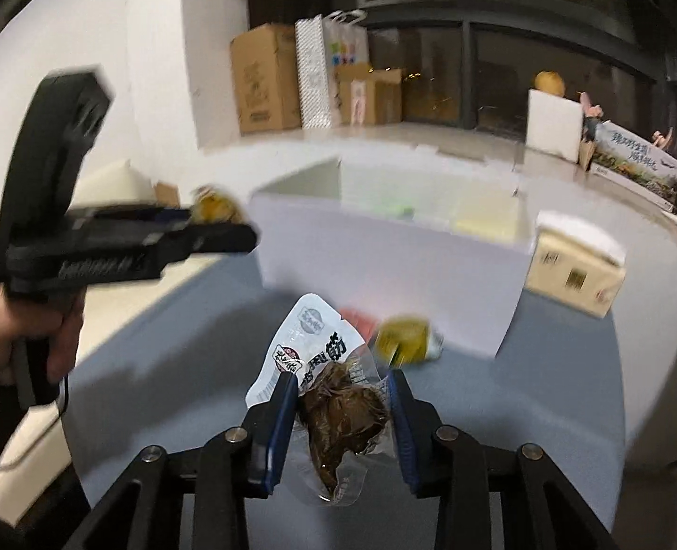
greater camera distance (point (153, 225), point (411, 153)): point (411, 153)
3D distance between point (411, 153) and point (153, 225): 48.0 cm
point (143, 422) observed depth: 19.5 cm
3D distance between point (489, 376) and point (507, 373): 2.1 cm
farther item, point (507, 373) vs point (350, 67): point (350, 67)
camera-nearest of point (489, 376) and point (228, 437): point (228, 437)
